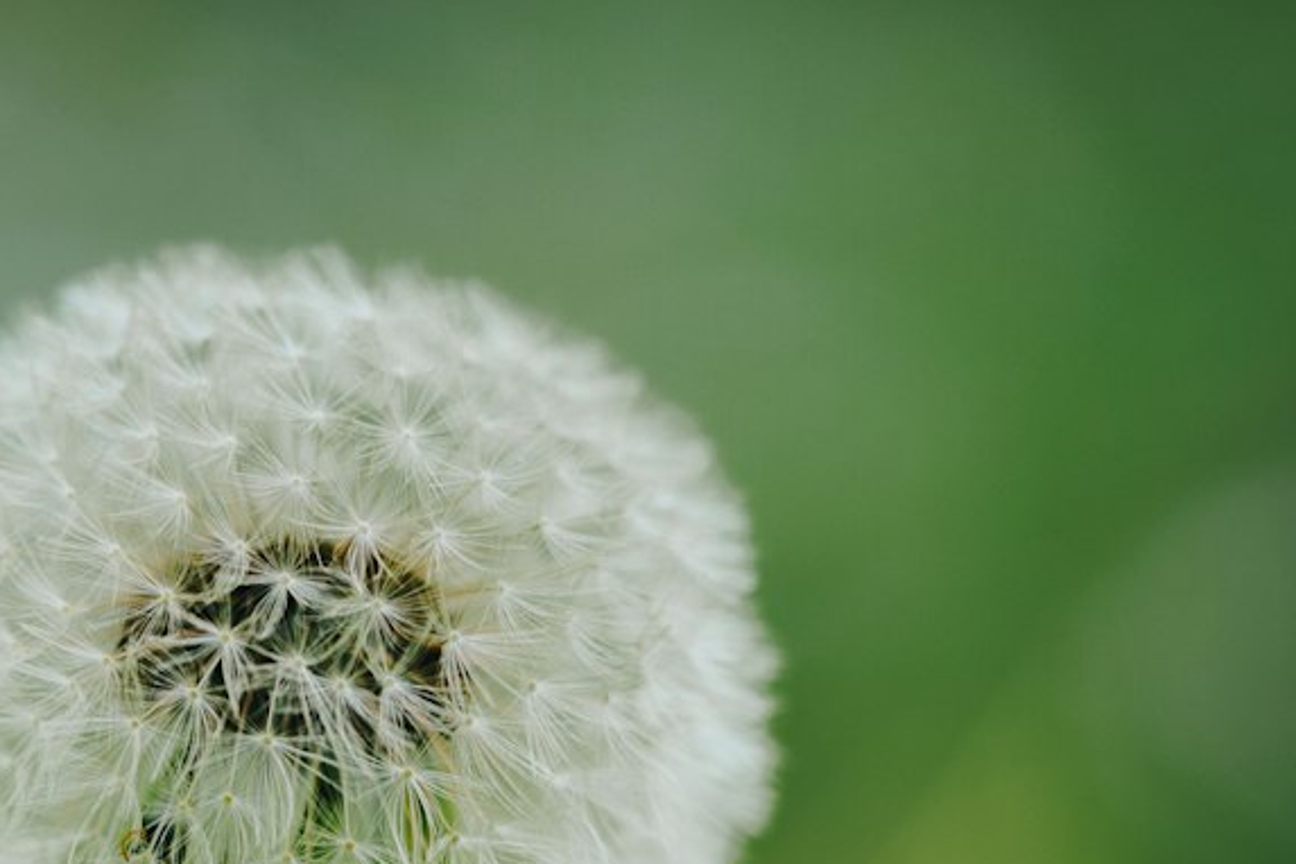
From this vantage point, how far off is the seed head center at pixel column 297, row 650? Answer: 123 mm
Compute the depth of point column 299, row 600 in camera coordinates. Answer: 124 mm
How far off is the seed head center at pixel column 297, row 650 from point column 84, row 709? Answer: 10 mm
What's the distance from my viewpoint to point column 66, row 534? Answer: 127 mm
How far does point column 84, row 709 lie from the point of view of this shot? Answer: 123 mm
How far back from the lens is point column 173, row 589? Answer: 124 mm
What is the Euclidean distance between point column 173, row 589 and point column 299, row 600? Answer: 6 mm
